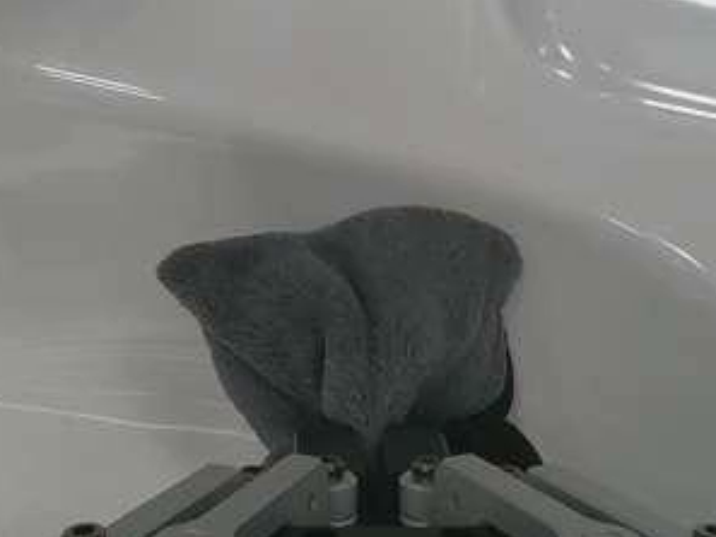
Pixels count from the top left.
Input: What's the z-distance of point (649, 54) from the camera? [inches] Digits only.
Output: 11.2
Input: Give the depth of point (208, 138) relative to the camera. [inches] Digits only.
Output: 9.8
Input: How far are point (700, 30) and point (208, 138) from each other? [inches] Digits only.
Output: 6.0
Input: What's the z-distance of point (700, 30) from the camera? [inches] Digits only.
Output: 11.3
